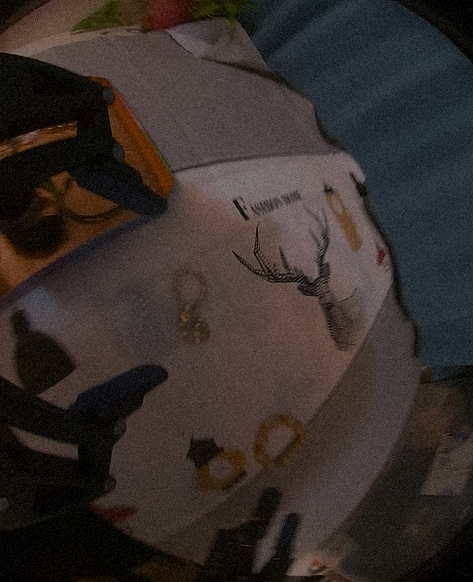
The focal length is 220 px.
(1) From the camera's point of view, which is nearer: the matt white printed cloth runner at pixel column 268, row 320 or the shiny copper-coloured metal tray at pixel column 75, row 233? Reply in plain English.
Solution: Of the matt white printed cloth runner at pixel column 268, row 320 and the shiny copper-coloured metal tray at pixel column 75, row 233, the one in front from the camera's view is the shiny copper-coloured metal tray.
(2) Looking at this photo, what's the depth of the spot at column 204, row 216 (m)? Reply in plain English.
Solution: Seen from the camera, the spot at column 204, row 216 lies at a depth of 0.211 metres.
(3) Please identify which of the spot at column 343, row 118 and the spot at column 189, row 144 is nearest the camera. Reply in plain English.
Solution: Looking at the spot at column 343, row 118 and the spot at column 189, row 144, what sits nearer the lens is the spot at column 189, row 144.
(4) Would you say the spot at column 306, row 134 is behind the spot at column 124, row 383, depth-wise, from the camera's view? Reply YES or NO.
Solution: YES.
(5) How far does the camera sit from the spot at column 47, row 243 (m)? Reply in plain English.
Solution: The image puts the spot at column 47, row 243 at a depth of 0.136 metres.
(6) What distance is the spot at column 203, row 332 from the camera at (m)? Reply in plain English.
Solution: The distance between the lens and the spot at column 203, row 332 is 0.188 metres.
